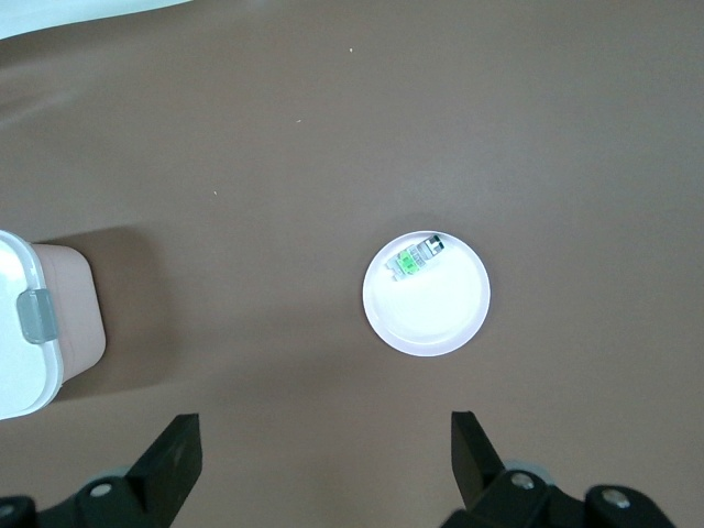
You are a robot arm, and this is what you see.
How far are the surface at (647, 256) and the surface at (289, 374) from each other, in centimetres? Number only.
55.7
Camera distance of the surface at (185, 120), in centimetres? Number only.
64.7
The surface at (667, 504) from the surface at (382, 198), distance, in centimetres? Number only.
62.3
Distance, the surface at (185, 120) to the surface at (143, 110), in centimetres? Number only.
6.9
